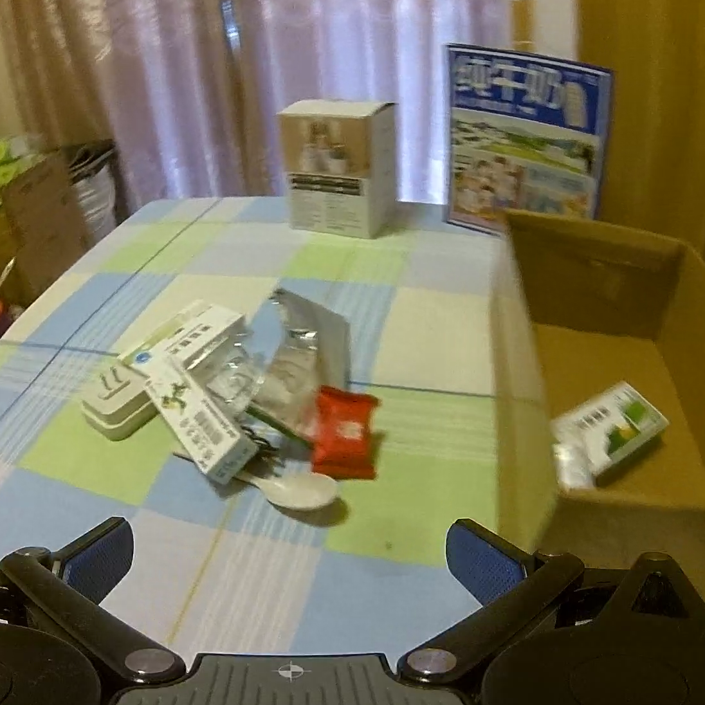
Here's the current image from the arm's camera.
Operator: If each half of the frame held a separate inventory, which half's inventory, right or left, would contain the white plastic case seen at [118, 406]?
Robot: Left
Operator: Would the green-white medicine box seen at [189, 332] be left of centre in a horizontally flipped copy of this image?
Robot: No
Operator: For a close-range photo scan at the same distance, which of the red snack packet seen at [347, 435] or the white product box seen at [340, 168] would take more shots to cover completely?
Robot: The white product box
